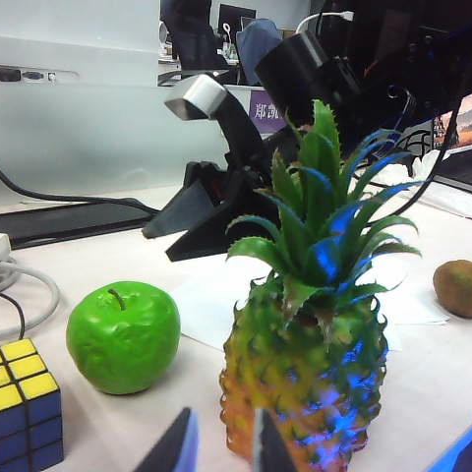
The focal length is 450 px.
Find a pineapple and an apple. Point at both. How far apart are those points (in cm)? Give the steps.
Pineapple: at (305, 348), depth ≈ 23.8 cm
Apple: at (124, 328), depth ≈ 30.6 cm
Gap in the image plane ≈ 11.8 cm
Depth gap = 30.6 - 23.8 = 6.8 cm
Straight-line distance = √(gap in the image plane² + depth gap²) = √(11.8² + 6.8²) = 13.6 cm
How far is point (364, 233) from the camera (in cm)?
23.3
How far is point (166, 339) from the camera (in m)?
0.326
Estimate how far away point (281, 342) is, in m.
0.241
